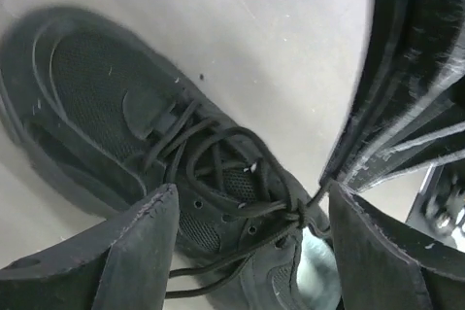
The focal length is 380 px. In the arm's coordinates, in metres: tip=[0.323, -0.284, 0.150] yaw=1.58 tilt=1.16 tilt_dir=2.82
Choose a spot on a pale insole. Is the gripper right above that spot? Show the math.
Pale insole: pixel (318, 266)
Where the gripper would land: (201, 196)
Error right in the image ~ 0.123 m
Error up in the image ~ -0.046 m
Image right, in the arm's axes = (cos(yaw), sin(yaw)) = (cos(1.58), sin(1.58)) = (-0.009, 1.000)
Image up, in the arm's axes = (-sin(yaw), cos(yaw)) = (-1.000, -0.009)
Move = error right * image right + error up * image up = 0.123 * (-0.009, 1.000) + (-0.046) * (-1.000, -0.009) = (0.045, 0.123) m
Goal = tip + move = (0.323, -0.284) + (0.045, 0.123) = (0.368, -0.161) m
Distance to move = sqrt(0.045**2 + 0.123**2) = 0.131 m
Lined up (within 0.02 m)? 0.131 >= 0.02, so no
